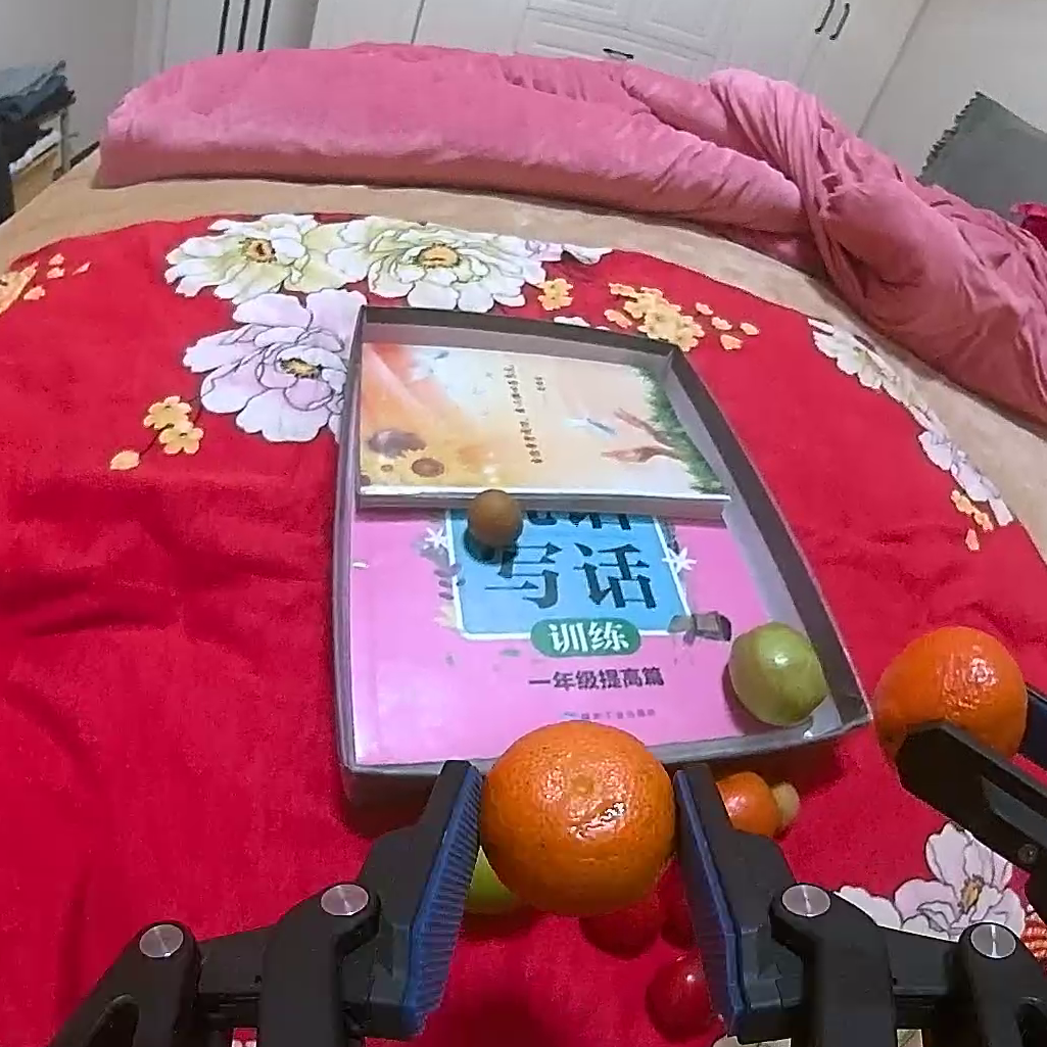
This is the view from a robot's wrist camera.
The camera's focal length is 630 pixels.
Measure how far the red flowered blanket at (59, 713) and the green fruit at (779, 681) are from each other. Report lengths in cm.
30cm
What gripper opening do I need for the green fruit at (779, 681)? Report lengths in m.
0.04m
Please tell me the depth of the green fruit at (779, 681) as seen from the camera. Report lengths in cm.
26cm
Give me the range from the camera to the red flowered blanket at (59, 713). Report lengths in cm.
18cm
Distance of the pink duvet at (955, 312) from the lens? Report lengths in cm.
60cm
